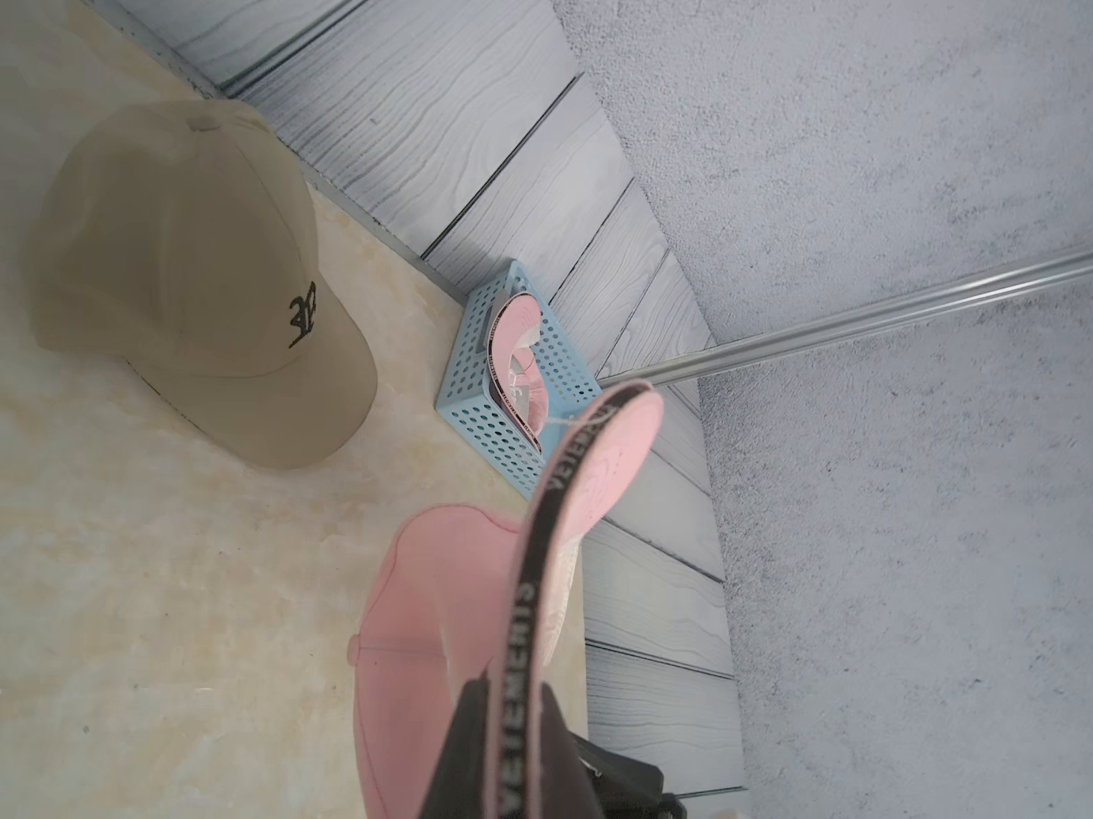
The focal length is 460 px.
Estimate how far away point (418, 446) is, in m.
0.50
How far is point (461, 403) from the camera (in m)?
0.49
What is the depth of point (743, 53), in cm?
38.0
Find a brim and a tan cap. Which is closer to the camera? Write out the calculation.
Brim: at (287, 416), depth: about 35.7 cm
Tan cap: at (169, 265), depth: about 23.7 cm
Depths: 23.7 < 35.7
Closer to the camera: tan cap
